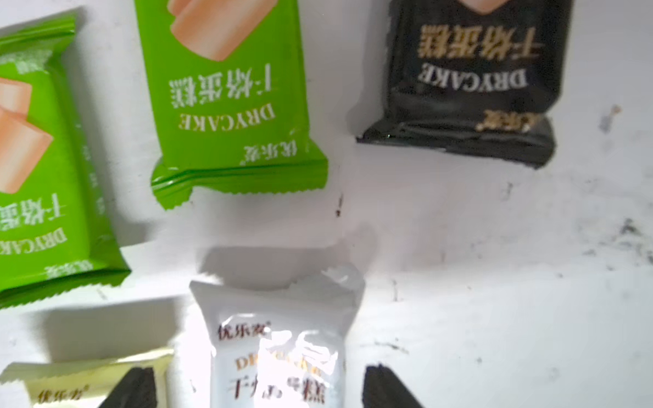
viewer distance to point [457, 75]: 0.104 m
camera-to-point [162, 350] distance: 0.119 m
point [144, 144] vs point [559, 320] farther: point [559, 320]
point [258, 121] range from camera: 0.100 m
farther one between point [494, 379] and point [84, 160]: point [494, 379]
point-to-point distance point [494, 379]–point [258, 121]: 0.114 m
